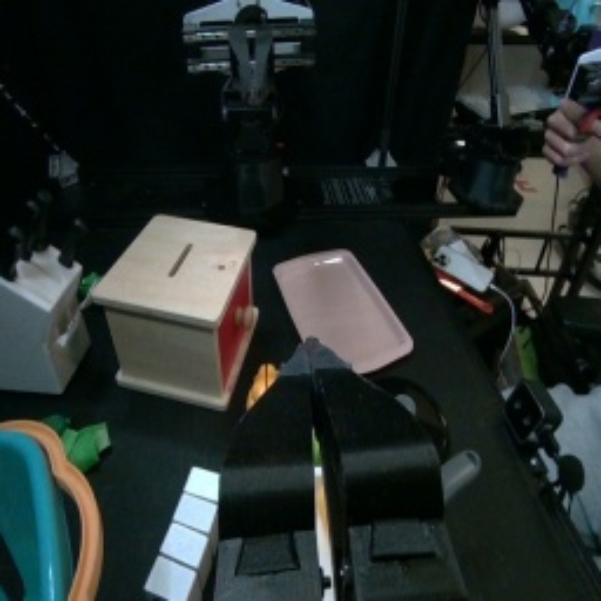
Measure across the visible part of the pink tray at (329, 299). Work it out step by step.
Actual size ≈ 19.5 cm
Edges: (301, 259), (377, 366)
Apparent size = sqrt((377 - 301)^2 + (366 - 259)^2) = 131 px
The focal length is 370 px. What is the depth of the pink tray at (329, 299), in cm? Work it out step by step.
Depth = focal length * actual size / apparent size = 370 * 19.5 / 131 = 55.1 cm
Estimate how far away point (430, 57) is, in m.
0.730
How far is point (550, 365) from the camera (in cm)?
119.7
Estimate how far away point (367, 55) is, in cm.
71.0
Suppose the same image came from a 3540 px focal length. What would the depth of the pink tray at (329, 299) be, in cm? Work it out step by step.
Depth = focal length * actual size / apparent size = 3540 * 19.5 / 131 = 526.9 cm
